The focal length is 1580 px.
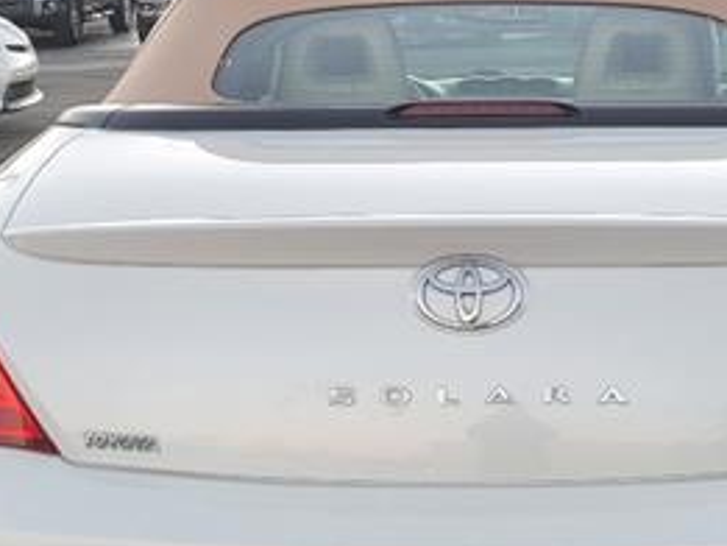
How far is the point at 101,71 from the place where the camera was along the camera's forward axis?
18.2 m

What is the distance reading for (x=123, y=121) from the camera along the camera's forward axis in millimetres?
2952

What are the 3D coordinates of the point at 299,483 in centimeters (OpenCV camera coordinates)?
(-8, 28, 213)

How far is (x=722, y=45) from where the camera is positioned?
3.24m

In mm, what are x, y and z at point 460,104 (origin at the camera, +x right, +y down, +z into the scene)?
(180, -309, 2885)

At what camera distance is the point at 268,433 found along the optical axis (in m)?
2.13

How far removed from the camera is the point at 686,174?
2.38 meters

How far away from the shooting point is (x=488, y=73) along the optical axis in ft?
14.3

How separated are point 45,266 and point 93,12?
20522mm

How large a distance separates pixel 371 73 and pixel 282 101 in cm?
19

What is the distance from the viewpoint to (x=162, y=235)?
2.23m

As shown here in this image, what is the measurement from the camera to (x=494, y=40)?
14.0 ft

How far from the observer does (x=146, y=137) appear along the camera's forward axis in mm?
2815

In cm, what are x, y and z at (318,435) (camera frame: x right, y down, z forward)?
(-6, 22, 212)
